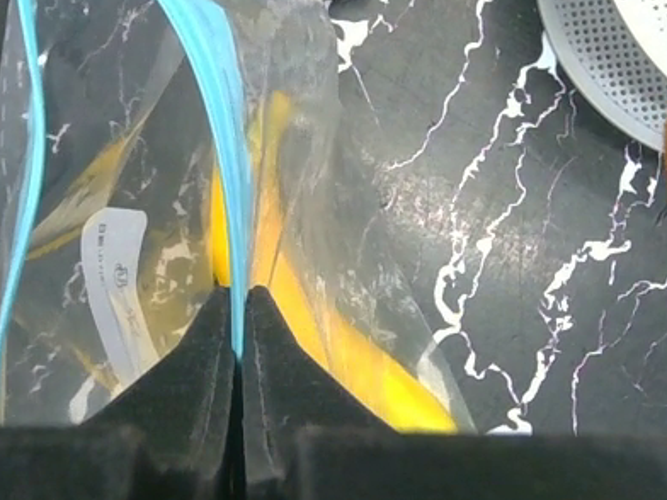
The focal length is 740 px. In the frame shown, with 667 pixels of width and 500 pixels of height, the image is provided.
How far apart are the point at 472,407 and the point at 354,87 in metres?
0.17

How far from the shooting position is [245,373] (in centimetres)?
10.2

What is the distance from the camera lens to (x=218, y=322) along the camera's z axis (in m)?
0.12

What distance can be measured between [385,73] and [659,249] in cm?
15.9

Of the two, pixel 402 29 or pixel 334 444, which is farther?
pixel 402 29

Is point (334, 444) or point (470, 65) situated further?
point (470, 65)

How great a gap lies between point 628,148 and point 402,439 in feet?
1.23

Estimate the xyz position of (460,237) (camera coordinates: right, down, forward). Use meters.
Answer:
(0.060, -0.007, 0.369)

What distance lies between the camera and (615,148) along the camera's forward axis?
1.238ft

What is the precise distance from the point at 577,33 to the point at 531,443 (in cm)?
37.1

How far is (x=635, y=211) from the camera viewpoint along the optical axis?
37.8 centimetres

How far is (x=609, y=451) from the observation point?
37mm

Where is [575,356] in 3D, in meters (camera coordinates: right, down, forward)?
(0.116, 0.051, 0.375)

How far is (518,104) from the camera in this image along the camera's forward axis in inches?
14.64

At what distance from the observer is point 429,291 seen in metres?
0.37

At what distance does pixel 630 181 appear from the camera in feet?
1.24

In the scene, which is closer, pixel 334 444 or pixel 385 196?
pixel 334 444
